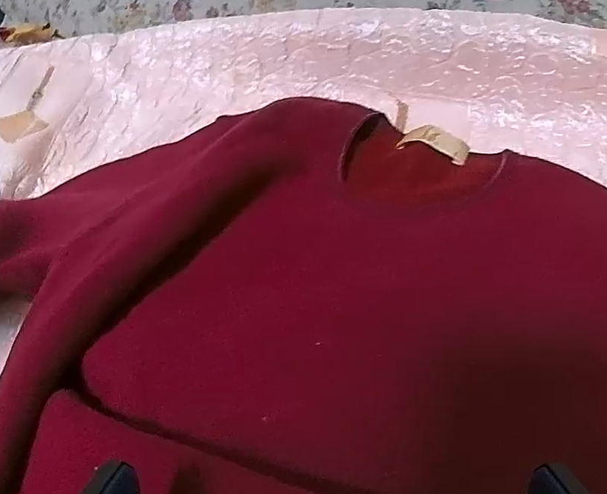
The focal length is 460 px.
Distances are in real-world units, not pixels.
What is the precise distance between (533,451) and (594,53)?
27.7 centimetres

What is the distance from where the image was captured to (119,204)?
0.858 feet

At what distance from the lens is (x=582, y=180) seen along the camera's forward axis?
240 mm

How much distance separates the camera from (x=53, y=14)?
0.530 meters

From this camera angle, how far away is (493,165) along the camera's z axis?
0.266 meters

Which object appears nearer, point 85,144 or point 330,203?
point 330,203

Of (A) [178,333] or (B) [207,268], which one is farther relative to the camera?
(B) [207,268]

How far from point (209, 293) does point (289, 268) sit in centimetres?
3.9

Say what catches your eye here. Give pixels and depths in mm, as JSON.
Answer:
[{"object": "sweater", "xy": [360, 328], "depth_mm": 182}]

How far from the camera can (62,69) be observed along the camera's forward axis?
431 mm

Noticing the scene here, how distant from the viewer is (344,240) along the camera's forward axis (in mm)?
227

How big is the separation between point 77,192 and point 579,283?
12.46 inches

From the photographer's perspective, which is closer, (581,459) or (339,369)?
(581,459)

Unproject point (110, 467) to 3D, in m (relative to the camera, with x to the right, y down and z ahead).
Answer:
(-0.049, 0.052, 0.098)

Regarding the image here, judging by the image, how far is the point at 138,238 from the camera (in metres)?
0.221

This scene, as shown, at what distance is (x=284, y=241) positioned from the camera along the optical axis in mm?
233

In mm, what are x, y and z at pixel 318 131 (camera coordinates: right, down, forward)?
(9, -77, 302)

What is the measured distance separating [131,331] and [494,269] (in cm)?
16.4
